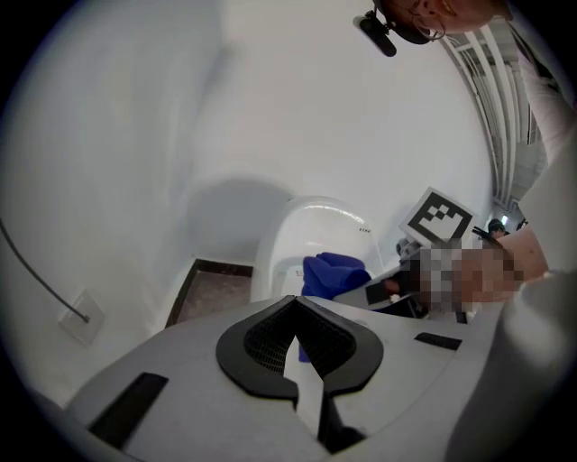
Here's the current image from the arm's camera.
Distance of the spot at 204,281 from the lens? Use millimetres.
687 millimetres
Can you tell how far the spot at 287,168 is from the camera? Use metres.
0.586 metres
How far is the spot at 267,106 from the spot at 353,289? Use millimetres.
676 millimetres
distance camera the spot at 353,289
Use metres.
0.142 metres
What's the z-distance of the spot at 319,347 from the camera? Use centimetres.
7.3 centimetres
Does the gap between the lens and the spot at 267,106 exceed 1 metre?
no
